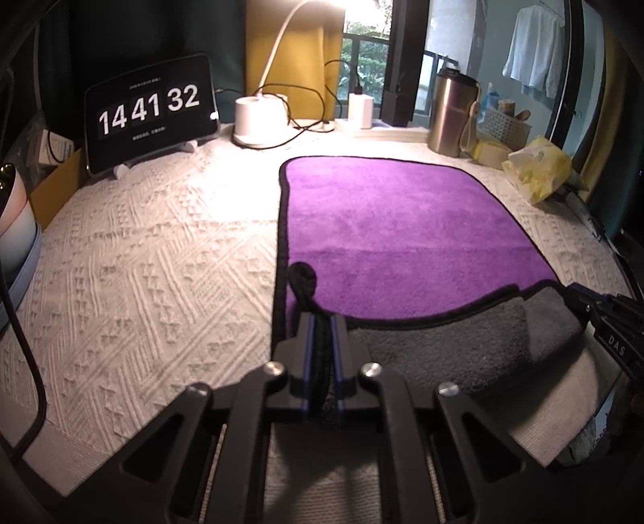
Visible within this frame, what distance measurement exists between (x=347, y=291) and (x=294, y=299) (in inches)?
1.42

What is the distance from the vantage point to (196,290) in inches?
6.28

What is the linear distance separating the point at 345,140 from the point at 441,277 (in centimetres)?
30.1

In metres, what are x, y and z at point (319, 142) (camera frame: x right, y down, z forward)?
(-0.002, -0.189, 0.363)

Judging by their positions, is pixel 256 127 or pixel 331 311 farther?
pixel 256 127

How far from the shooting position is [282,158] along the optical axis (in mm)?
313

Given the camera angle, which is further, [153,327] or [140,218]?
[140,218]

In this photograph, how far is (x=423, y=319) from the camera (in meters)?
0.139

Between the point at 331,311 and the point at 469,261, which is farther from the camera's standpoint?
the point at 469,261

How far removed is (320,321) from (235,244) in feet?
0.342

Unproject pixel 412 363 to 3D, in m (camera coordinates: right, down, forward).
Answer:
(0.047, 0.052, 0.112)

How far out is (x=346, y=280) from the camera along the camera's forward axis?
0.557 ft

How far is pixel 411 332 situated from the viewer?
12.9 centimetres

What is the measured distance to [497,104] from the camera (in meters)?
0.367

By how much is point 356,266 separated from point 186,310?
0.411ft

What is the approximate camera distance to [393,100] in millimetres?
368

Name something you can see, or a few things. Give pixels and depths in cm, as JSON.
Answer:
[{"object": "purple towel", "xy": [395, 226], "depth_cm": 21.6}]

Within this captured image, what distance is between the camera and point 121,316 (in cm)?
13.4
